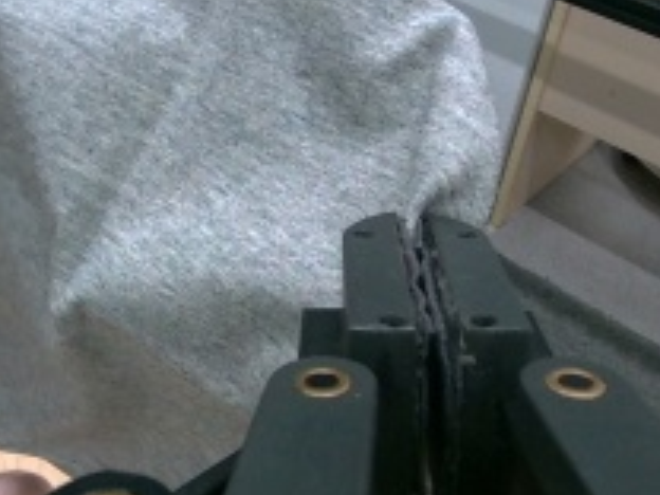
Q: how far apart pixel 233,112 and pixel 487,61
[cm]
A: 135.1 cm
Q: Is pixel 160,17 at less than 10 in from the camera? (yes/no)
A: Yes
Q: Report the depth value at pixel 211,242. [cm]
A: 13.4 cm
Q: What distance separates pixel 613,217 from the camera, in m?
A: 1.667 m
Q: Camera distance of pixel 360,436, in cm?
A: 6.2 cm
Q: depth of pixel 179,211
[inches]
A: 5.5 in
